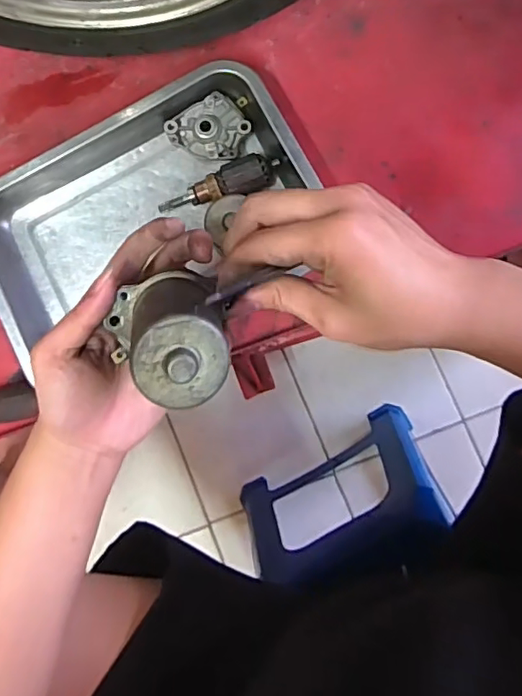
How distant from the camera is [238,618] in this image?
50.7 centimetres

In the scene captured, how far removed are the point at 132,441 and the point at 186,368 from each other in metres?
0.118

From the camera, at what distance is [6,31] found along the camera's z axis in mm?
427

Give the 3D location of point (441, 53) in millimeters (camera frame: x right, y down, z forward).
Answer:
(172, -277, 481)

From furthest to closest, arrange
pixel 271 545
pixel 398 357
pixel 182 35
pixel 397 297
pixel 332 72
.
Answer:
pixel 398 357 → pixel 271 545 → pixel 332 72 → pixel 182 35 → pixel 397 297

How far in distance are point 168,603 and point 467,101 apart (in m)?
0.496

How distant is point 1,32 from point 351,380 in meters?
0.656

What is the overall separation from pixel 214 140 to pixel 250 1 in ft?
0.425

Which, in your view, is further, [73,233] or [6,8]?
[73,233]

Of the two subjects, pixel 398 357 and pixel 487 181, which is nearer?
pixel 487 181

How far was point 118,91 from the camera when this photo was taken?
0.514 metres

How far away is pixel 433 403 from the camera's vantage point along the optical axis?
2.870ft

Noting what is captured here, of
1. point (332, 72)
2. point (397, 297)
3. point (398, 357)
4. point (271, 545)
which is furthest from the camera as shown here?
point (398, 357)

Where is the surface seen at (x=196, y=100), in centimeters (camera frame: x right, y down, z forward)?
(-6.0, -23.6, 48.3)

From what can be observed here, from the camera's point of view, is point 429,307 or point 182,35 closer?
point 429,307

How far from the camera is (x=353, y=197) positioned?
28.0cm

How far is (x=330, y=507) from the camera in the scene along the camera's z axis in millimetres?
859

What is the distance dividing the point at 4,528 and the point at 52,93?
0.395 m

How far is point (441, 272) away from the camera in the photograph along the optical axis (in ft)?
0.947

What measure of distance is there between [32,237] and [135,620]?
336 millimetres

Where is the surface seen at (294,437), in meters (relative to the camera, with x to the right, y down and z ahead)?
(0.046, 0.113, 0.884)

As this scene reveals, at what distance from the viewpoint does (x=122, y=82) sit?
51.1cm

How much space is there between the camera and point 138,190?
1.714ft
